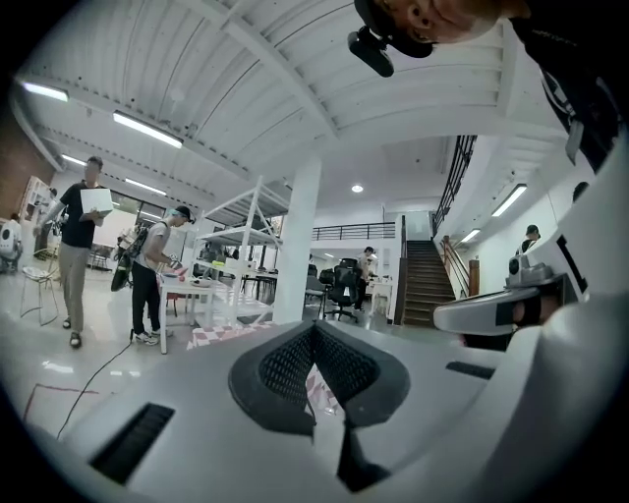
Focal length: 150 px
Input: For point (x=179, y=305) and the checked cloth at (x=218, y=336), whose distance to the camera is larger?
Output: Point (x=179, y=305).
Input: How much farther from the camera is point (x=358, y=246) than point (x=448, y=218)? Answer in feet. No need to be exact.
Output: Around 12 ft.
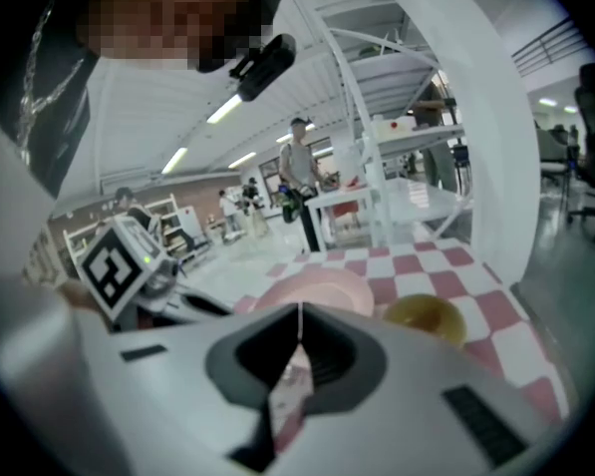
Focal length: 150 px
Input: For point (x=276, y=145) and point (x=424, y=199), whose distance to the camera is larger?
Output: Point (x=276, y=145).
Input: How much farther from the camera is point (x=254, y=274) than point (x=325, y=310)? Answer in feet. No need to be exact.
Output: Around 6 ft.
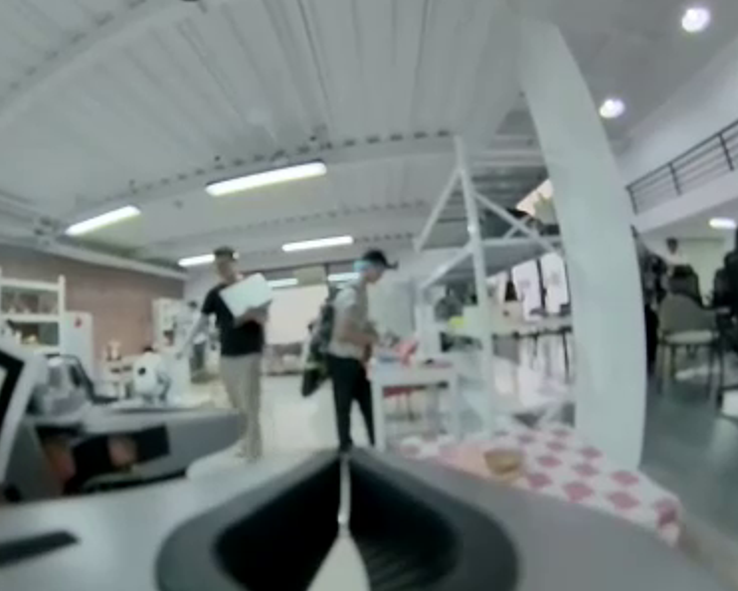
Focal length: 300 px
Input: For the table at (x=575, y=472) and the white column at (x=579, y=241), whose distance to the camera is larger?
Output: The white column.
Input: How much farther from the camera is point (x=160, y=94) than point (x=585, y=255)? Answer in feet. No need to be exact.
Output: Around 2 ft.
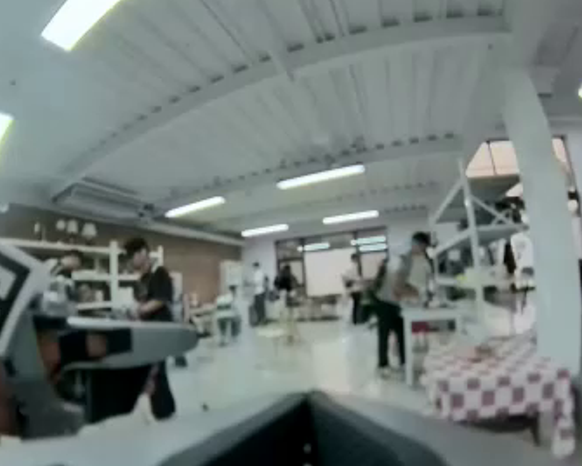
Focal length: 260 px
Input: For the table at (x=506, y=379) and point (x=148, y=176), whose distance to the camera is larger?
Output: Point (x=148, y=176).
Input: How much farther from the camera is point (x=403, y=178) than point (x=429, y=99)? Answer in feet. No need to be exact.
Output: Around 7 ft.
